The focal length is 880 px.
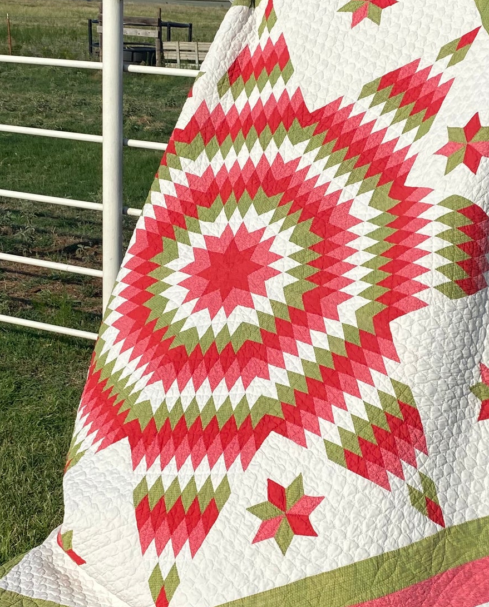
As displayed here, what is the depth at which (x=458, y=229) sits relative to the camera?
64.2 inches

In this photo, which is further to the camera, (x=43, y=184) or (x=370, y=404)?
(x=43, y=184)

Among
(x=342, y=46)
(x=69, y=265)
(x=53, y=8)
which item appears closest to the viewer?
(x=342, y=46)

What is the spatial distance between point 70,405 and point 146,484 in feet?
3.10

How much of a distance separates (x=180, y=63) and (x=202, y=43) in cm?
158

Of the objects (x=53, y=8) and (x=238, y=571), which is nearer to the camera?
(x=238, y=571)

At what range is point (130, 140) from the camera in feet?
8.52

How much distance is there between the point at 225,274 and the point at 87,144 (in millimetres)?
6023

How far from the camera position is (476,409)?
5.31 feet

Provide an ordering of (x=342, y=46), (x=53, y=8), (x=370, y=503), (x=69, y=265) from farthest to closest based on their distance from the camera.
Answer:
(x=53, y=8) > (x=69, y=265) > (x=342, y=46) > (x=370, y=503)

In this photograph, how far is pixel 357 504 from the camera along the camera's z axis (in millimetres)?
1524

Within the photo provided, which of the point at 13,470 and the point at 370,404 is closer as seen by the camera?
the point at 370,404

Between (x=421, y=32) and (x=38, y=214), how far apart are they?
11.3 feet

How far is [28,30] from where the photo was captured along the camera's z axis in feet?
76.6

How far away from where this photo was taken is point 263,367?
1717mm

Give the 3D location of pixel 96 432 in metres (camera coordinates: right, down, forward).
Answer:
(-0.32, 0.28, 1.91)

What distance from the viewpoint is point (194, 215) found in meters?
2.03

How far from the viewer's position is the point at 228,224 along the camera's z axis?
196cm

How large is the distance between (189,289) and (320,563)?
0.69m

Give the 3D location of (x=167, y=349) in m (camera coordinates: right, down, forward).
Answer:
(-0.16, 0.10, 1.89)

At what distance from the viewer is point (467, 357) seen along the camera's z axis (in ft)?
5.33

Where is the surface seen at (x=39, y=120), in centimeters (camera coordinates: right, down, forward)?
(-219, -196, 949)

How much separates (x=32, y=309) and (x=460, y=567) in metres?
2.30
